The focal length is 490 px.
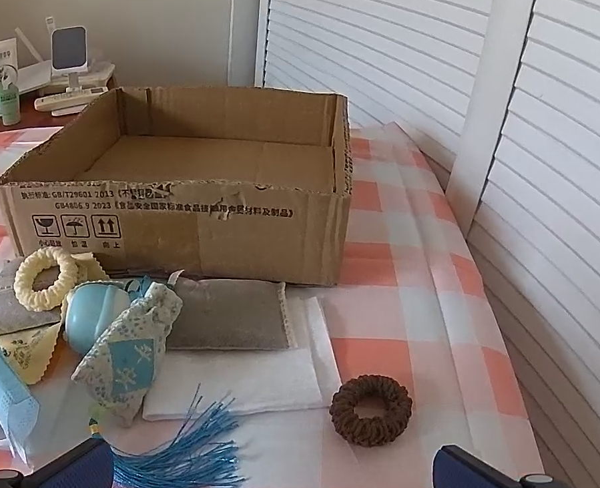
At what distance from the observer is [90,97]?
31.91 inches

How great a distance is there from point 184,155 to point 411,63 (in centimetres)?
32.4

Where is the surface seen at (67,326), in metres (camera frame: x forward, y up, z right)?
(0.270, -0.045, -0.138)

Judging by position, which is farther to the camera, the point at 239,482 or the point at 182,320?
the point at 182,320

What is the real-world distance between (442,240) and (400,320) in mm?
122

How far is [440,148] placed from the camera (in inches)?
23.56

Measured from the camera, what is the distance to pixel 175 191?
0.32 meters

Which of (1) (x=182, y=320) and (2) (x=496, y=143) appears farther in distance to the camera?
(2) (x=496, y=143)

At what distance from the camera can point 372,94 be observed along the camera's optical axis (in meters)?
0.73

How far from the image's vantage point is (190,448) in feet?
0.80

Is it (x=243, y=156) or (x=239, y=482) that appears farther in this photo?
(x=243, y=156)

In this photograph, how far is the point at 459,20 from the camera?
0.52 m

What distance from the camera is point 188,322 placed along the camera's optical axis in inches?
11.72

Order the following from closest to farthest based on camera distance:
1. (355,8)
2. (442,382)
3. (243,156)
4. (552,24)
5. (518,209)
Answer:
(442,382) → (552,24) → (518,209) → (243,156) → (355,8)

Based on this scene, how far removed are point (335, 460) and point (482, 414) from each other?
10.0 centimetres

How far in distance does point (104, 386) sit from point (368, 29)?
64.7cm

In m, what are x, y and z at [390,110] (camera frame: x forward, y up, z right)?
(0.691, 0.194, 0.129)

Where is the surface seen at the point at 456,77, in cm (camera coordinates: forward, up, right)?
(54.5, 20.2, 18.3)

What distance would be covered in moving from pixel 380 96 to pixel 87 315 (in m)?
0.56

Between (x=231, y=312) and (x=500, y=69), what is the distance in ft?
1.11

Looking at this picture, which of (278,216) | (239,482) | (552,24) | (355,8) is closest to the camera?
(239,482)

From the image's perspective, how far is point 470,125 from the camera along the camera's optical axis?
1.583 ft

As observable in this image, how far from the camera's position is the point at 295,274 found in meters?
0.35
